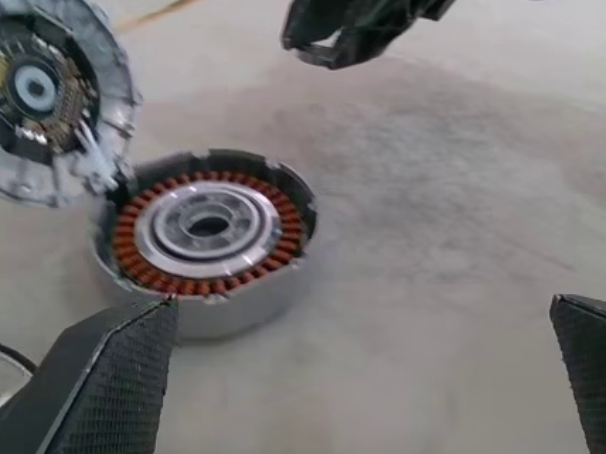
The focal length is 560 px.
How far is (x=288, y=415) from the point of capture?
0.194 m

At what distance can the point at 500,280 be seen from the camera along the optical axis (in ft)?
0.809

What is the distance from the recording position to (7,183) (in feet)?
0.665

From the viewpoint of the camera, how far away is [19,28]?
0.701ft

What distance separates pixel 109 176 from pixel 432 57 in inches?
10.37

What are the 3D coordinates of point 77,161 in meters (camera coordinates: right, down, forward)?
(-0.091, -0.026, 0.227)

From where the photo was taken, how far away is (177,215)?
0.765 ft

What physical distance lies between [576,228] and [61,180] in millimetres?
241

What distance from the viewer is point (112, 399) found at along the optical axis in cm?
7.4

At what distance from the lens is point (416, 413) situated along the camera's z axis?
0.195 m

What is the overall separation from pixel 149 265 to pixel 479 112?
0.237 meters

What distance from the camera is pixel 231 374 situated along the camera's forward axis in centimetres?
20.5

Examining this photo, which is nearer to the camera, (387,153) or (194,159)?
(194,159)

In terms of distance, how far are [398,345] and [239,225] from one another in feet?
0.267

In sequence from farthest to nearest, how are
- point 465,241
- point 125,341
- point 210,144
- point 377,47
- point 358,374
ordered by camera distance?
point 210,144, point 465,241, point 377,47, point 358,374, point 125,341

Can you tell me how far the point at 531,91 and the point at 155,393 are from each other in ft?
1.178

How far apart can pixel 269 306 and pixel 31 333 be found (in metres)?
0.094

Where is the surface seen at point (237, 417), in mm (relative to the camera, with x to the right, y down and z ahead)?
(-23, 68, 192)

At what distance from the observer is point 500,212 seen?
28.1cm

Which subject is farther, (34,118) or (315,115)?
(315,115)

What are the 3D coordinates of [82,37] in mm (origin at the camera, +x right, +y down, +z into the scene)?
(-91, -78, 233)

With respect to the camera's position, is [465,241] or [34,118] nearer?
[34,118]

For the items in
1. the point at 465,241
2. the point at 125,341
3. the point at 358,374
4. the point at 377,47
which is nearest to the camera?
the point at 125,341
